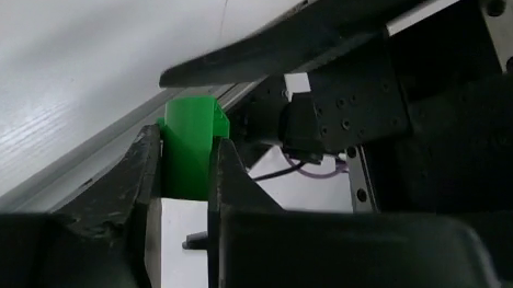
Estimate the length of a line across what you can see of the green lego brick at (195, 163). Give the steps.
True size ≈ 3.1 cm
Edges: (192, 97), (198, 200)
Size in pixels = sqrt((198 - 192)^2 + (200 - 97)^2) = 103 px
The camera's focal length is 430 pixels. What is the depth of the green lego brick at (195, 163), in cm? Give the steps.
Distance = focal length * true size / size in pixels = 430 * 3.1 / 103 = 12.9 cm
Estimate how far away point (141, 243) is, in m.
0.090
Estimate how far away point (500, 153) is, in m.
0.136
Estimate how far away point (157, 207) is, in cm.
11.6
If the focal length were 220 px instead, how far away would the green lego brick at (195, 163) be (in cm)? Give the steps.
Distance = focal length * true size / size in pixels = 220 * 3.1 / 103 = 6.6 cm
